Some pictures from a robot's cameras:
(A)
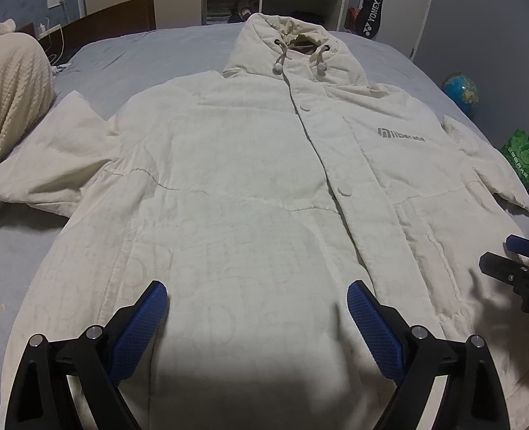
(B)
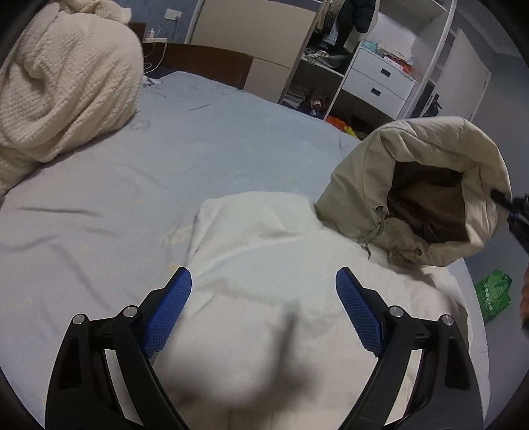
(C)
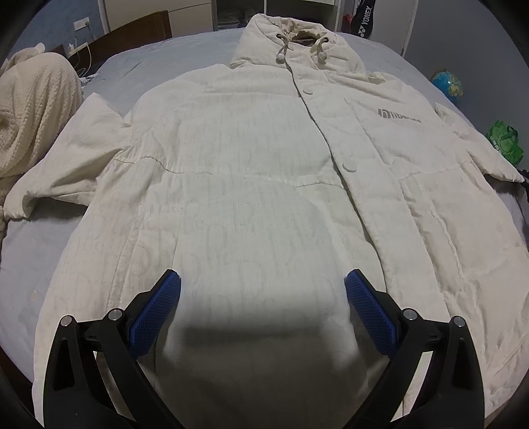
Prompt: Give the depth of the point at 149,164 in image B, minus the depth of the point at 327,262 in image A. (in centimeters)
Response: 16.9 cm

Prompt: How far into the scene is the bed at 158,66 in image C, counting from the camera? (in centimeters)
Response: 43.8 cm

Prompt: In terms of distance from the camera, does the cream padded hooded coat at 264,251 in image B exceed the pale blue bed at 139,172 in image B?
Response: No

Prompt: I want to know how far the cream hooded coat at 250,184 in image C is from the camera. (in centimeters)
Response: 16.2 cm

